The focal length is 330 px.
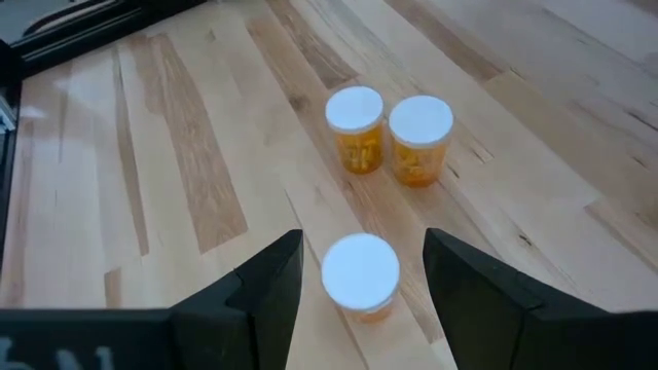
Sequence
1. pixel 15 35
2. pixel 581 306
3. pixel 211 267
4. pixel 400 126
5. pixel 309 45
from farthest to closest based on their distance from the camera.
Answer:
pixel 15 35 > pixel 309 45 > pixel 211 267 > pixel 400 126 > pixel 581 306

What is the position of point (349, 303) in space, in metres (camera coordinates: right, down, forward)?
(0.008, 0.064, 0.185)

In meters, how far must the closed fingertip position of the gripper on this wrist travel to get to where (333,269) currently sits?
0.093

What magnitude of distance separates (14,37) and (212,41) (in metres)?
0.340

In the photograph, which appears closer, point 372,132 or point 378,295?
point 378,295

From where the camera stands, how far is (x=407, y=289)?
248 millimetres

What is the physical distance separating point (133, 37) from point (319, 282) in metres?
0.477

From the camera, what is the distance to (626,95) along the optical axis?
0.300m

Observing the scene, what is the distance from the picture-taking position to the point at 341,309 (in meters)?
0.248

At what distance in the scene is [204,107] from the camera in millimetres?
389

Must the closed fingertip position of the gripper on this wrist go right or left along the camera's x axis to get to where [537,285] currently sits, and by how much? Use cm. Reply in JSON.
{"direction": "right", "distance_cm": 3.1}

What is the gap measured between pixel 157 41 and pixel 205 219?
0.323m

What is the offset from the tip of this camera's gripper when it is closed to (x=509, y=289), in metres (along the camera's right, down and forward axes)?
(0.024, 0.002, -0.043)

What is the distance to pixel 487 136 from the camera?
0.995 ft

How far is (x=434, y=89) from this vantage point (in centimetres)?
34.3

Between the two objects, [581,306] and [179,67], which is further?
[179,67]

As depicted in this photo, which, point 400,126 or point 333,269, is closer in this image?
point 333,269

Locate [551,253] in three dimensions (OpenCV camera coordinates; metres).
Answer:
(0.159, 0.048, 0.243)

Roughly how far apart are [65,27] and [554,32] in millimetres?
659

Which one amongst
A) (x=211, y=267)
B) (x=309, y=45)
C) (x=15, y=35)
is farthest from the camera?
(x=15, y=35)

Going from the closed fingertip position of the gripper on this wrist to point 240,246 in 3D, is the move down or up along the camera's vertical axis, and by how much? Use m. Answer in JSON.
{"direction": "down", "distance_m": 0.032}

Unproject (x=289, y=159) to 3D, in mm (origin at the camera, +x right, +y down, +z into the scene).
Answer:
(-43, -28, 328)

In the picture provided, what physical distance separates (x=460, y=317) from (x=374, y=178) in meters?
0.224

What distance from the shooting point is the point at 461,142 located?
0.305 metres

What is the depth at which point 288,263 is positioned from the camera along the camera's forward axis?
8.2 centimetres

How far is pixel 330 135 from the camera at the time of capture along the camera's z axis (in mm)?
336

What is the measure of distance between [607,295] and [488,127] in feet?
0.520
